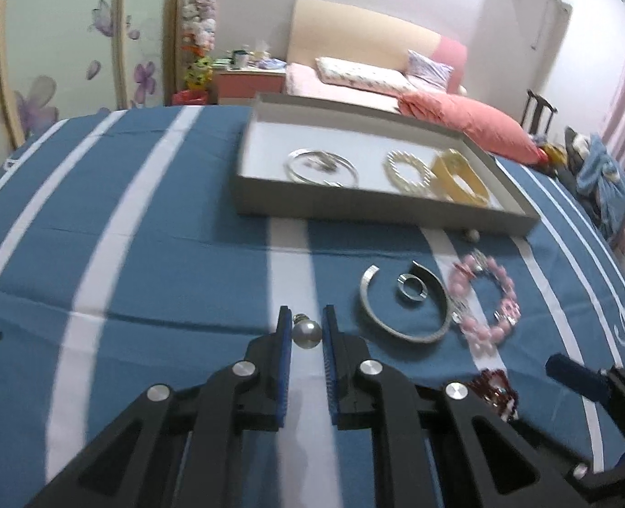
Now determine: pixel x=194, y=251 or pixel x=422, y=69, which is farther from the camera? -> Pixel x=422, y=69
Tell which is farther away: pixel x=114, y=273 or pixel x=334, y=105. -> Pixel x=334, y=105
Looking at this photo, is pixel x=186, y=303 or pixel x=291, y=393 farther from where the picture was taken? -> Pixel x=186, y=303
